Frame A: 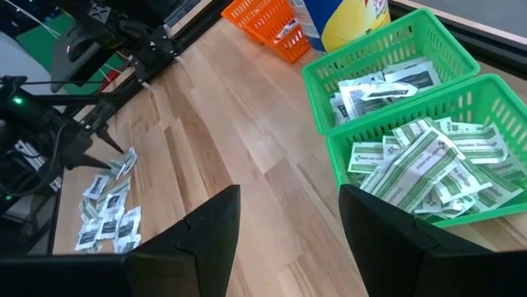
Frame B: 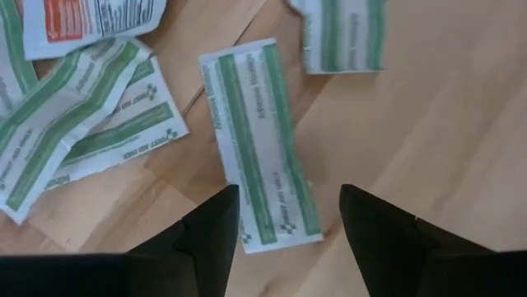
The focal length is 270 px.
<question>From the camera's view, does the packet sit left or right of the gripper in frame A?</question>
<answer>left</answer>
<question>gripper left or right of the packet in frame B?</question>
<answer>right</answer>
